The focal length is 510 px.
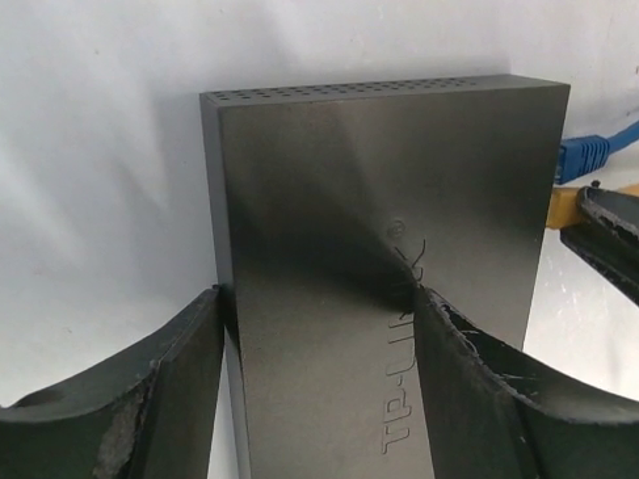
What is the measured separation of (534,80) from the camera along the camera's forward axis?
0.498 feet

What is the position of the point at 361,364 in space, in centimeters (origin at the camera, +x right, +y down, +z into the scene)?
(1.3, 3.8, 15.4)

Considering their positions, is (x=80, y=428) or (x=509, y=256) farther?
(x=509, y=256)

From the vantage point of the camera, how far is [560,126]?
0.492 feet

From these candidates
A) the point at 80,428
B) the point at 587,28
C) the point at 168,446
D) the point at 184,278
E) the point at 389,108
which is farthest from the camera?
the point at 587,28

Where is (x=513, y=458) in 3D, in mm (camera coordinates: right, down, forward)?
(27, 30, 70)

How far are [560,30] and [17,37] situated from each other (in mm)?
158

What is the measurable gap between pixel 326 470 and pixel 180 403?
88mm

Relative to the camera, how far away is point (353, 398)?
0.159m

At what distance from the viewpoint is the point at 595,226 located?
0.544 ft

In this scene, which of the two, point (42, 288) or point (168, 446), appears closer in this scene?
point (168, 446)

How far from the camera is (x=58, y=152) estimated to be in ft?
0.409

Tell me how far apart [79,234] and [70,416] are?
0.273ft

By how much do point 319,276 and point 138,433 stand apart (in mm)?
69

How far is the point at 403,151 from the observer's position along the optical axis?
13.2 cm

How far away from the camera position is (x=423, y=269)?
5.92 inches

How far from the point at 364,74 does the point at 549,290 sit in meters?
0.128

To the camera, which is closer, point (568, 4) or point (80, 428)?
point (80, 428)

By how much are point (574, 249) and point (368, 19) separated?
0.342 ft

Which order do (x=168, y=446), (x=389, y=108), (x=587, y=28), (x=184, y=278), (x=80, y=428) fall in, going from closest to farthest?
(x=80, y=428)
(x=168, y=446)
(x=389, y=108)
(x=184, y=278)
(x=587, y=28)

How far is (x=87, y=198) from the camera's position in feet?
0.430

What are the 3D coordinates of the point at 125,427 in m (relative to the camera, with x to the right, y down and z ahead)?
(-0.027, 0.026, 0.071)

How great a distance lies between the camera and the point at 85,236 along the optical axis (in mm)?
135
